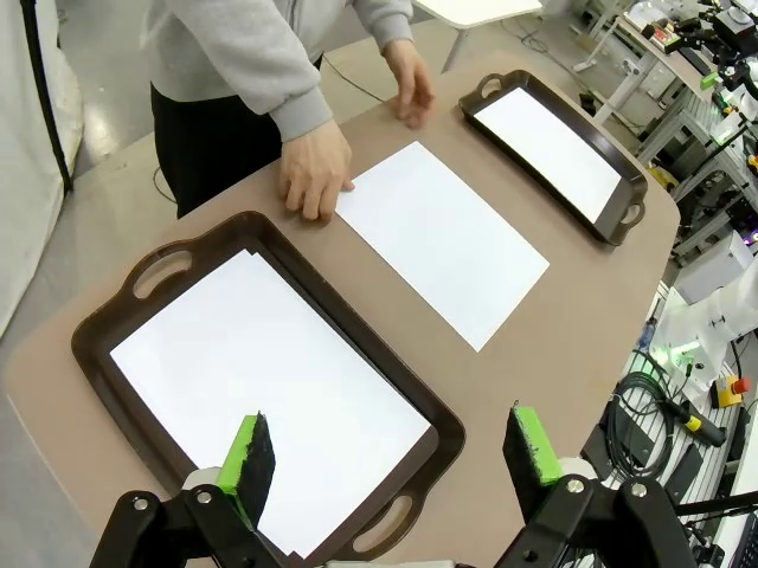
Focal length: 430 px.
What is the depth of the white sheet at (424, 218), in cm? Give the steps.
True span ≈ 29.5 cm
Opposite edges: (373, 168), (514, 308)
Span in pixels = √((514 − 373)² + (308 − 168)²) = 199 px
Depth = focal length × true span / span in pixels = 430 × 29.5 / 199 = 63.7 cm
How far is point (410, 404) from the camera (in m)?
0.486
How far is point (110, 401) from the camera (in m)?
0.389
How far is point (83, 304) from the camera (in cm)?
43.6
